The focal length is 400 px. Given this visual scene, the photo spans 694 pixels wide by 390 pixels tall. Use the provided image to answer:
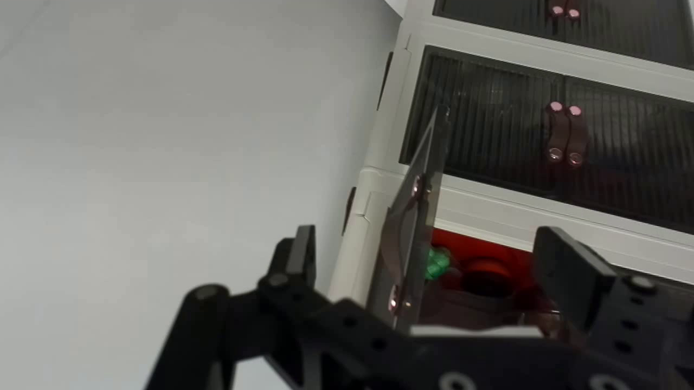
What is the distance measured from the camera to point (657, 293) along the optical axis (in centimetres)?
11.2

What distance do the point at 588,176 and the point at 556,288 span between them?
397 millimetres

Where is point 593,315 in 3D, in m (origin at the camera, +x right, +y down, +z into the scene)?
(0.077, 0.037, 0.125)

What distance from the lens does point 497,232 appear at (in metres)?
0.43

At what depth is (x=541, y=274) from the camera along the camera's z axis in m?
0.16

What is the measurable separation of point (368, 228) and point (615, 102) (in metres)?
0.38

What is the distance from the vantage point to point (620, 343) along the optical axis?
8.5cm

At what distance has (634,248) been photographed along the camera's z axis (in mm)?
437

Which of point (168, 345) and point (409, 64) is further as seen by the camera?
point (409, 64)

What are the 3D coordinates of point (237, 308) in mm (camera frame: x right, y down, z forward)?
(-31, 31, 109)

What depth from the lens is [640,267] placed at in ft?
1.41

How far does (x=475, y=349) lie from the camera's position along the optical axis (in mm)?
92

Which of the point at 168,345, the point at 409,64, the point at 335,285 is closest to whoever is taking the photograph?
the point at 168,345

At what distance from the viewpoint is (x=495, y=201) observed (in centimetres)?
45.0

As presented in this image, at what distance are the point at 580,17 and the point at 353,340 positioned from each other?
0.70 metres

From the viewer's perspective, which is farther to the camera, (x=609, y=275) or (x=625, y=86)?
(x=625, y=86)

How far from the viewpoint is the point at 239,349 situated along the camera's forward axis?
0.11m

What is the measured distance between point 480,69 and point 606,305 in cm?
50.6

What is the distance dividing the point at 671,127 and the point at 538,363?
23.15 inches

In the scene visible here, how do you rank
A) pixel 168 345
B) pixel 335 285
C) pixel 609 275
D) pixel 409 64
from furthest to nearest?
1. pixel 409 64
2. pixel 335 285
3. pixel 609 275
4. pixel 168 345

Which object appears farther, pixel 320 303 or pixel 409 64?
pixel 409 64

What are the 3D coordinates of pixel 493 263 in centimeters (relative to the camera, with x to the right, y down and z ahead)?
(19.6, 9.1, 54.4)

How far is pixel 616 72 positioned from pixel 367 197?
1.303ft
